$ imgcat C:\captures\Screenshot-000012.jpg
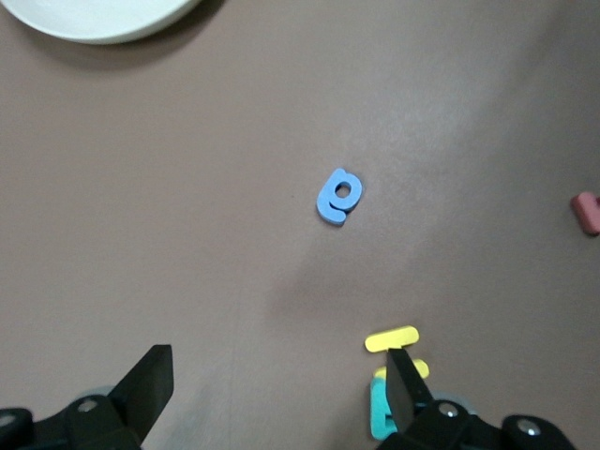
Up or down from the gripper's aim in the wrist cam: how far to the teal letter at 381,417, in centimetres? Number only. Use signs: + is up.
-4.7

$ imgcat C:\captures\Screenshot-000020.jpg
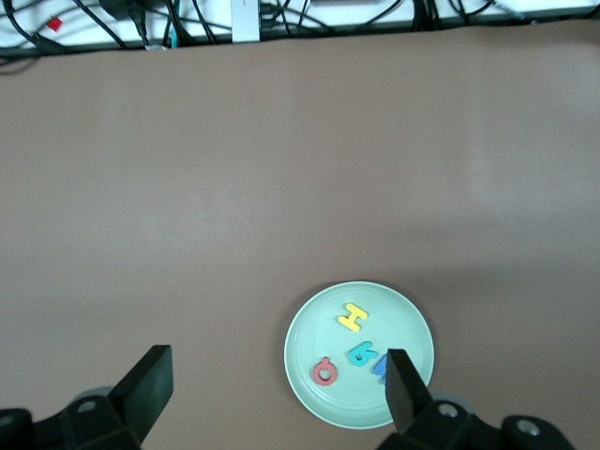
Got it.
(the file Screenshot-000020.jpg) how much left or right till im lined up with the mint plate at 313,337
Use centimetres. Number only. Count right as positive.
2.5

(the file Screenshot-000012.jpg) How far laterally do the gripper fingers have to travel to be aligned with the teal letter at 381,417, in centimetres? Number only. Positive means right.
5.4

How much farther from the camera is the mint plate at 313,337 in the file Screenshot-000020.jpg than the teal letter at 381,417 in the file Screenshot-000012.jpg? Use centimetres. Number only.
30.4

